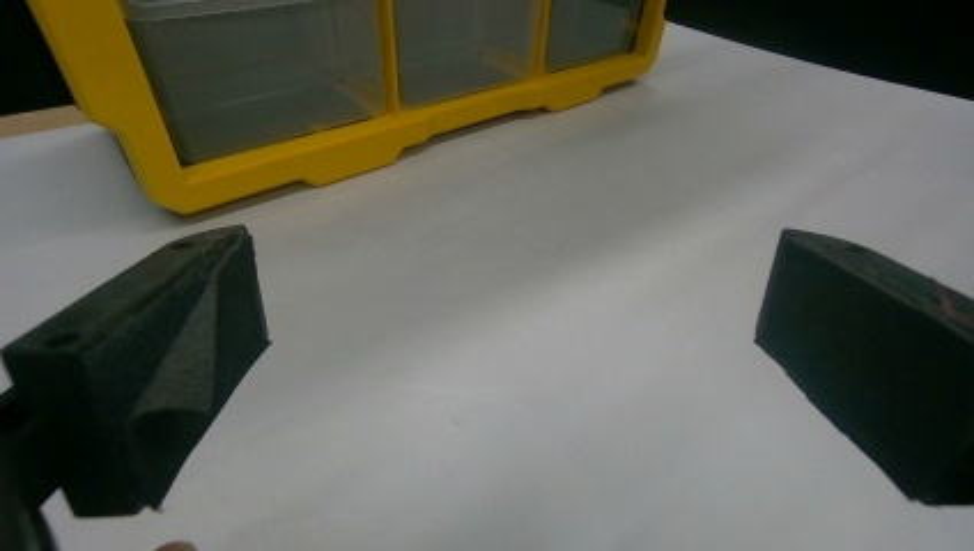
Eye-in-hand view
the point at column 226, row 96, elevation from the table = 55 millimeters.
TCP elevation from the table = 83 millimeters.
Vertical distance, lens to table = 148 millimeters.
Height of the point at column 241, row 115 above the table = 45 millimeters.
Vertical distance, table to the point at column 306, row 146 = 24 millimeters.
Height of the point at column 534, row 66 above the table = 35 millimeters.
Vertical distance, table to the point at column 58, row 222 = 0 millimeters.
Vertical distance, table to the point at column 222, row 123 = 43 millimeters.
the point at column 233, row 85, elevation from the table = 59 millimeters.
